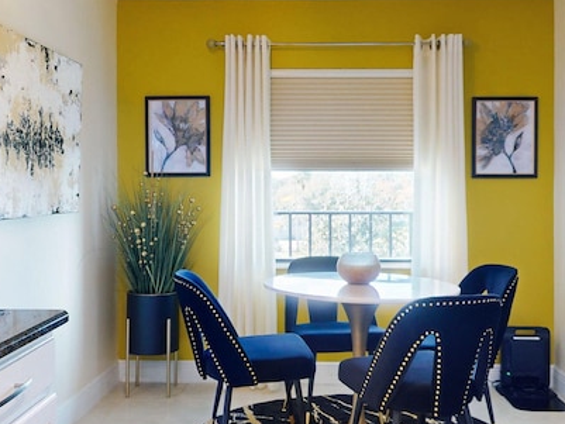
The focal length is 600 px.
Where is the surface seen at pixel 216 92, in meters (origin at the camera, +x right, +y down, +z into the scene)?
(-0.46, -0.84, 4.28)

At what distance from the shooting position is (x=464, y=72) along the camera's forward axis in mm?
4128

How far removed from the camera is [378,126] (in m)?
4.19

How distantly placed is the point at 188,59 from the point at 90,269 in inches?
61.8

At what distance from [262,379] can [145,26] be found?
2.70m

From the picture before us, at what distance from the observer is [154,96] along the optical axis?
14.2 ft

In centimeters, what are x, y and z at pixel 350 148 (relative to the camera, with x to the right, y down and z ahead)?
(48, -45, 421)

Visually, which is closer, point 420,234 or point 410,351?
point 410,351

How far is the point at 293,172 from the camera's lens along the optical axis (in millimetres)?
4376

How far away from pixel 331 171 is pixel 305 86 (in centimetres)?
62

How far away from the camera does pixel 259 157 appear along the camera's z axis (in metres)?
4.18

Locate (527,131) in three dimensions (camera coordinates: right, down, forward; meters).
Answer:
(1.72, -0.56, 4.08)

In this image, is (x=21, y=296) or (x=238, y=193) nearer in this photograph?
(x=21, y=296)

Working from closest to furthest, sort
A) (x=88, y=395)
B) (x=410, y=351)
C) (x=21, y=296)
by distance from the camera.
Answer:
(x=410, y=351)
(x=21, y=296)
(x=88, y=395)

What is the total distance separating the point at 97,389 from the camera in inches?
157

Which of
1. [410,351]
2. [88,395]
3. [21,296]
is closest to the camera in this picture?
[410,351]

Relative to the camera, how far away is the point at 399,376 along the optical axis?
2.40 m

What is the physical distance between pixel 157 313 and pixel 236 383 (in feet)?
4.42

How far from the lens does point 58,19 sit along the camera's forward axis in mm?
3384

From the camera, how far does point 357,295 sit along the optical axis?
9.14 ft

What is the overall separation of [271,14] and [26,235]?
7.35 feet

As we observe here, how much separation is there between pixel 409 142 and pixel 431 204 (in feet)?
1.53
